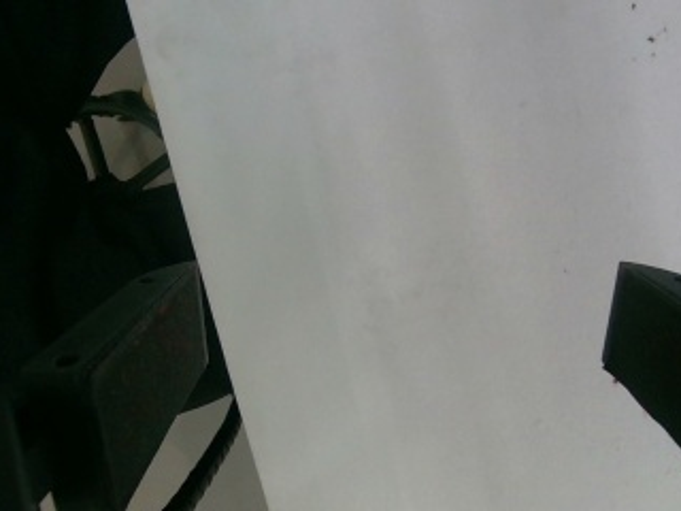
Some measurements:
- Give the depth of the sheet at <422, 213> relative to the camera. No need to be exact. Tell me briefly.
- 18 cm, roughly.
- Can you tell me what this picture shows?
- Two dark gripper jaws are spread apart over a plain, pale, flat surface, with dark material and bits of pale floor visible to the left.
- I need the actual distance from the sheet at <422, 213> to the surface at <490, 235>, not the on-screen one. No need to be exact. Tell me briefly.
- Best guess: 3 cm.
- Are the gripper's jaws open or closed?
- Open
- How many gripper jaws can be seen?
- Two
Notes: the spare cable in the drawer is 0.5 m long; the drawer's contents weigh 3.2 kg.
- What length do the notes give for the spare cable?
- 0.5 m
